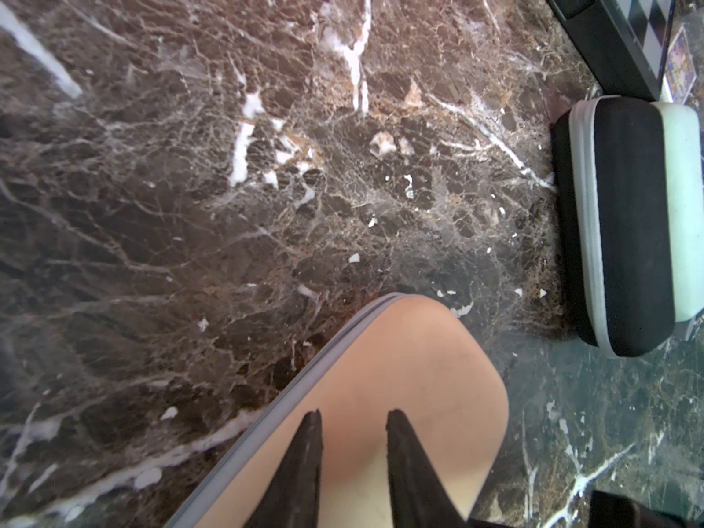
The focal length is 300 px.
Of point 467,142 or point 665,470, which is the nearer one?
point 467,142

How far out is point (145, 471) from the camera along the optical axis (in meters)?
0.105

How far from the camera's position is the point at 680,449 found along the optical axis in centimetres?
34.9

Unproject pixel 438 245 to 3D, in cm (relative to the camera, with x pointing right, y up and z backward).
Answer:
(5.0, 1.0, -17.3)

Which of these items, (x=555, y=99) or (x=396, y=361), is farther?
(x=555, y=99)

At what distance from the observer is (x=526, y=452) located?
0.690 ft

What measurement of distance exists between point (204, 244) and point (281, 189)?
3.8cm

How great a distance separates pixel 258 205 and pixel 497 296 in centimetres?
16.0

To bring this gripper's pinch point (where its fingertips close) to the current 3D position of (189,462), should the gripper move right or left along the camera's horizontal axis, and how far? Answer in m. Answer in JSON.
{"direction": "left", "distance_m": 0.060}

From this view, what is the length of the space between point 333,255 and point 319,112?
0.207ft

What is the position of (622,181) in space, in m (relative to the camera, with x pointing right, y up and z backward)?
(0.182, 0.052, -0.199)

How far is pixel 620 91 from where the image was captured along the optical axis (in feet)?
0.855

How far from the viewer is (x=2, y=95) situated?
8.8 cm

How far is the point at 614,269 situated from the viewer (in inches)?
7.97

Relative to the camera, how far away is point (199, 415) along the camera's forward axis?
0.113 metres

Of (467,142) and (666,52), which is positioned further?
(666,52)

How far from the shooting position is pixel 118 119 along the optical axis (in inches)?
3.98

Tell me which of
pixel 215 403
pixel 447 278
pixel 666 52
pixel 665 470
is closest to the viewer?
pixel 215 403

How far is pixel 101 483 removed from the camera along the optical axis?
3.91 inches

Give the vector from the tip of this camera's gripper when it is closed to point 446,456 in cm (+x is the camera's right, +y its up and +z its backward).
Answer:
(3.5, -1.7, -1.2)

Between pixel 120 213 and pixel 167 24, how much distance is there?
69 millimetres

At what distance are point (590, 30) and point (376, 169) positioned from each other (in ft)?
0.749

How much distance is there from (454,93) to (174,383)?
0.202 m

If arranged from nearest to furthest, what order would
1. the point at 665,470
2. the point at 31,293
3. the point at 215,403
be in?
the point at 31,293, the point at 215,403, the point at 665,470

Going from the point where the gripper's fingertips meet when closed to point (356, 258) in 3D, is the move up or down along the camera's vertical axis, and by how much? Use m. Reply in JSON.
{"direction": "up", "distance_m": 0.051}

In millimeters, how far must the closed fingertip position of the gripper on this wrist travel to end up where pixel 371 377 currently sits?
15

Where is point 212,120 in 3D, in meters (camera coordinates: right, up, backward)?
(-0.055, 0.053, -0.116)
